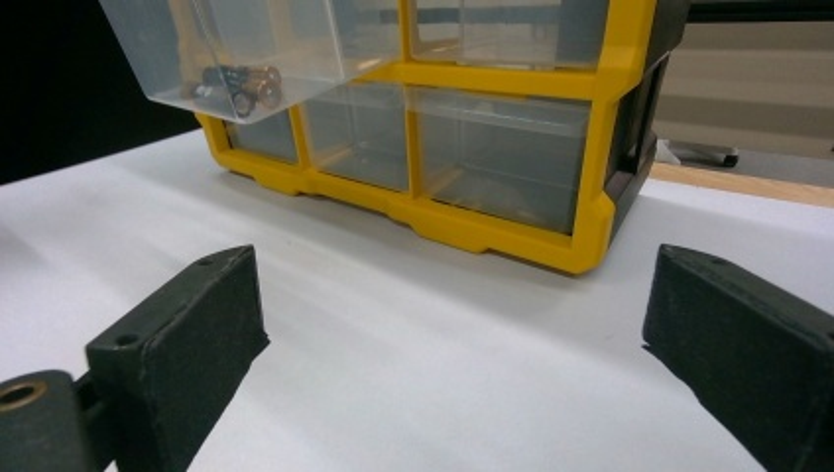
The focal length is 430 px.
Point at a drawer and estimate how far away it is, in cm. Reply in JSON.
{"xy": [231, 48], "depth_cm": 19.8}
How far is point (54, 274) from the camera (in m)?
0.312
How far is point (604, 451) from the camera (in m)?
0.167
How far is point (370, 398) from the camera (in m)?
0.199
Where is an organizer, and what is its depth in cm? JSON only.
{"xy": [473, 148], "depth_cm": 27.3}
